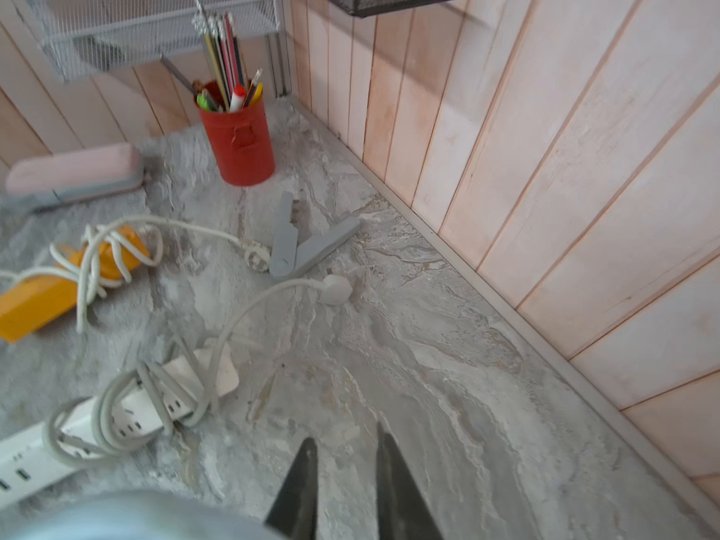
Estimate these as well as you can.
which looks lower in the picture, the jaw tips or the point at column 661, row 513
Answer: the point at column 661, row 513
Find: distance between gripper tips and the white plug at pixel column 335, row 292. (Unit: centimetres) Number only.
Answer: 28.7
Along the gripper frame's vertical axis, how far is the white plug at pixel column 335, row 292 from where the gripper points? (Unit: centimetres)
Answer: 9.9 down
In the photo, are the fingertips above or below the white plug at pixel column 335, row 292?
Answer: below
